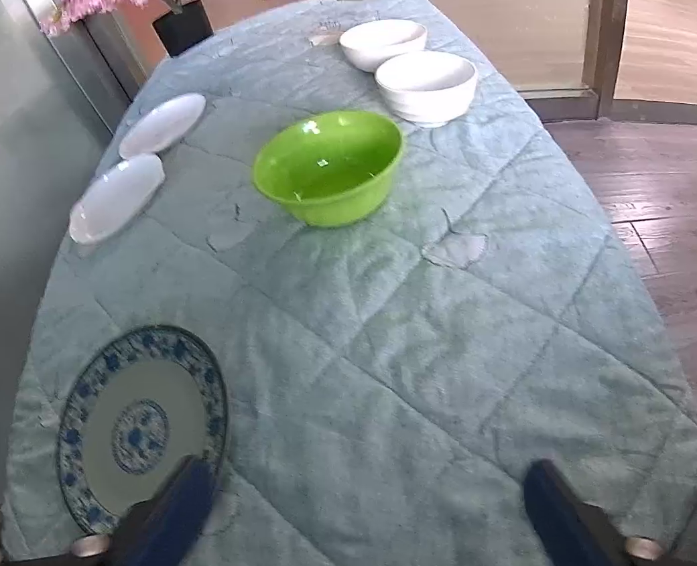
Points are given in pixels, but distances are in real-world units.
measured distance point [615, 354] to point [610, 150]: 110 centimetres
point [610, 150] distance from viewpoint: 101 centimetres
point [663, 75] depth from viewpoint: 122 centimetres
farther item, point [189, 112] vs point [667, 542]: Point [189, 112]
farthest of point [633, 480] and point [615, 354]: Point [615, 354]
